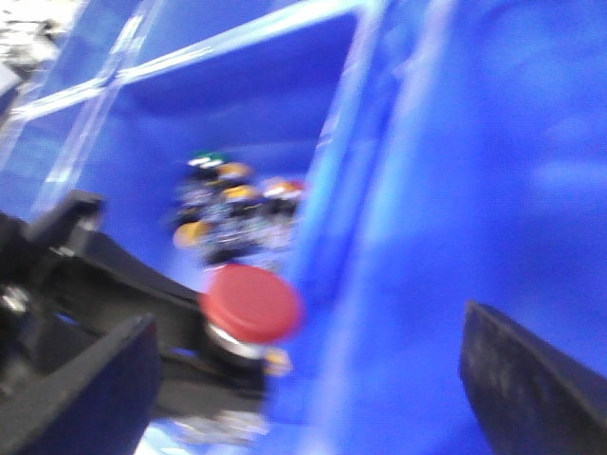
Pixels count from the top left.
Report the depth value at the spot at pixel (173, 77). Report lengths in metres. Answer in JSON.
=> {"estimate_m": 0.495}
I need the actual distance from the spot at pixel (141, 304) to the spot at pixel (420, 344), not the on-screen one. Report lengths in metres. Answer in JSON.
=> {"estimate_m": 0.142}
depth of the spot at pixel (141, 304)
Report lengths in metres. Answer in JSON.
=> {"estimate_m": 0.192}
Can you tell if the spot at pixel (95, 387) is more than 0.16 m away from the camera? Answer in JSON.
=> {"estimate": false}
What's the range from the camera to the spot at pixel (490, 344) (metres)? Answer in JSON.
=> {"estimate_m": 0.099}
